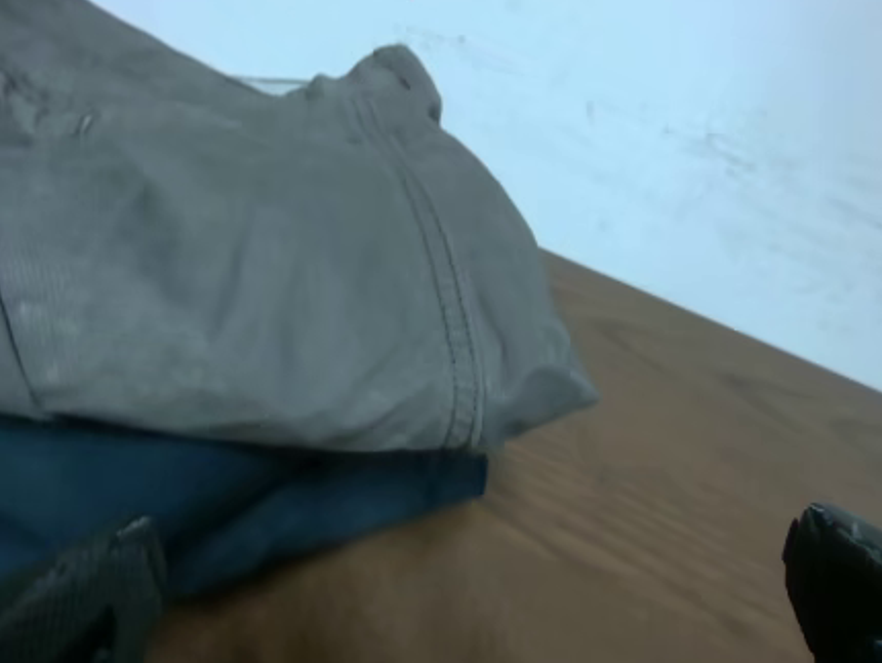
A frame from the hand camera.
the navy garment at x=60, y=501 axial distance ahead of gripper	50 mm.
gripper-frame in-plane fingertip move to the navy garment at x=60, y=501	98 mm left, 39 mm down.
